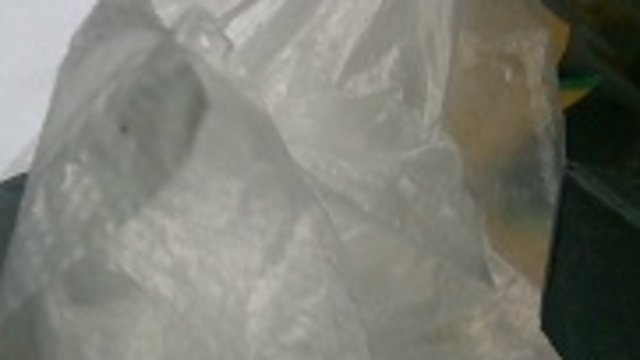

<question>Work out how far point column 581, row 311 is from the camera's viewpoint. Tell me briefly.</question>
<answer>Around 10.5 centimeters.</answer>
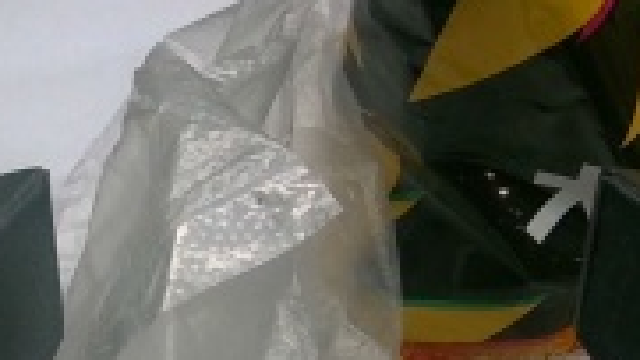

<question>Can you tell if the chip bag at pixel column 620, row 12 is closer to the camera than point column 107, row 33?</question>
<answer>Yes</answer>
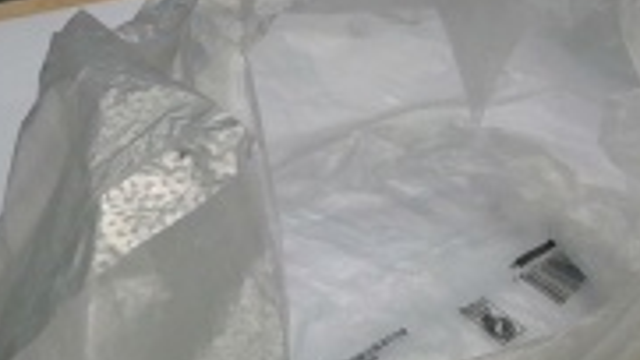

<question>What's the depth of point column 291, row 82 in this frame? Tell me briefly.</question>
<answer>Roughly 30.9 centimeters from the viewpoint.</answer>
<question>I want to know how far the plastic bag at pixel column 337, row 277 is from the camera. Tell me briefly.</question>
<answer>Around 30.1 centimeters.</answer>
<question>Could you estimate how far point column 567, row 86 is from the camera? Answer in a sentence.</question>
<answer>It's about 32.4 centimeters away.</answer>
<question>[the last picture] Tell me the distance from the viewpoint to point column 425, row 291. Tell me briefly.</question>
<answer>Approximately 30.1 centimeters.</answer>
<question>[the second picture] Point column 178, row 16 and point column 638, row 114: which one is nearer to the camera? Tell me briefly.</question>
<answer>Point column 638, row 114, by the look of it.</answer>
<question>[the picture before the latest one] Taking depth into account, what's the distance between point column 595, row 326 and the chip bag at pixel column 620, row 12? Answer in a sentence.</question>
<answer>They're about 7.8 centimeters apart.</answer>
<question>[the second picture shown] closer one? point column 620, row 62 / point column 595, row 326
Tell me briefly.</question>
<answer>Closer: point column 595, row 326</answer>
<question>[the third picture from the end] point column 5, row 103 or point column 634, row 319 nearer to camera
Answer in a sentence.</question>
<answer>Pretty sure it's point column 634, row 319.</answer>
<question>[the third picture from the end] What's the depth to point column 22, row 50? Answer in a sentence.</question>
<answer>It's roughly 25.2 centimeters from the lens.</answer>
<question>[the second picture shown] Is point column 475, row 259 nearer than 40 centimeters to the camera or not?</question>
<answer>Yes</answer>
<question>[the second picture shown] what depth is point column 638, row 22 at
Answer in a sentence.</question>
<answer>It's roughly 15.7 centimeters from the lens.</answer>
